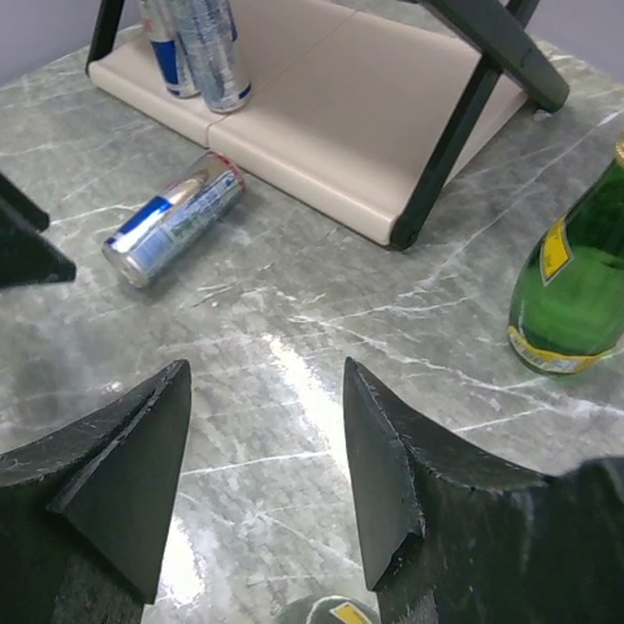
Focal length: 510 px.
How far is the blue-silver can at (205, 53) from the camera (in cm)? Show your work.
Physical span ~ 5.1 cm
Opposite edges: (187, 59), (238, 44)
Span in the image = sqrt((238 - 187)**2 + (59 - 44)**2) = 53 px
Depth = focal length * physical span / span in the image = 510 * 5.1 / 53 = 49.1 cm
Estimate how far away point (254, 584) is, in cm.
31.5
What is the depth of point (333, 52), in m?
0.558
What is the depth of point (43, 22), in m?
0.715
